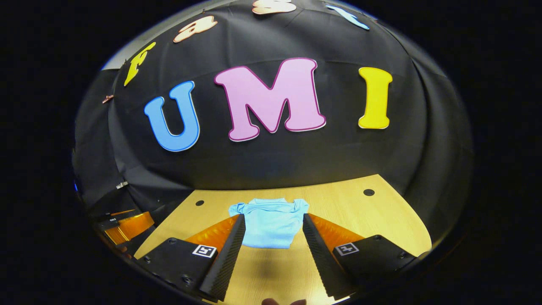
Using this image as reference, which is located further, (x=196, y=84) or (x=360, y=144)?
(x=360, y=144)

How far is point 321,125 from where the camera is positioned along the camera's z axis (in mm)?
465

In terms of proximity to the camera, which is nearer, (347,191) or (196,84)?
(196,84)

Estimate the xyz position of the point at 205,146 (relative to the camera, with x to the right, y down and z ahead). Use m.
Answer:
(-0.275, -0.048, 0.517)

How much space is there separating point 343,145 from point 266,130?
12.70 inches

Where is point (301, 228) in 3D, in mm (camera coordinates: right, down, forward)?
(103, 283, 400)

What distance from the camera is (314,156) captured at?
1.772 ft

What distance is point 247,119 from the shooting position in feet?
1.489

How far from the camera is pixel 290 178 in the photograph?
2.033ft

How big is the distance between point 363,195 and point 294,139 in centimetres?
40.6

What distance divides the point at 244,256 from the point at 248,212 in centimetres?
23.9

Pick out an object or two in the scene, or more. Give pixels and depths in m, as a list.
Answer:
- shirt (270, 223): 0.457 m

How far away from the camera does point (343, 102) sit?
0.413m

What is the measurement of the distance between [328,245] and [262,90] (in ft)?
1.536

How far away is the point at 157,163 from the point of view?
0.556 m

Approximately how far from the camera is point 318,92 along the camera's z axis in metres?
0.403

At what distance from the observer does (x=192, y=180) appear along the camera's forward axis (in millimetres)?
672

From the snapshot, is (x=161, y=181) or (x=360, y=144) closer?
(x=360, y=144)
